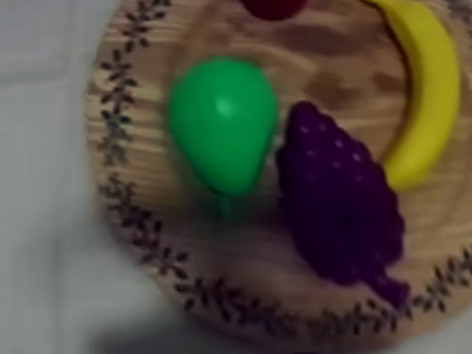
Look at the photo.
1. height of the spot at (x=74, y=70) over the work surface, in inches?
0.0 inches
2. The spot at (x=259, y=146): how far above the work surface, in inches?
1.7 inches
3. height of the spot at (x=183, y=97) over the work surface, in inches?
1.7 inches
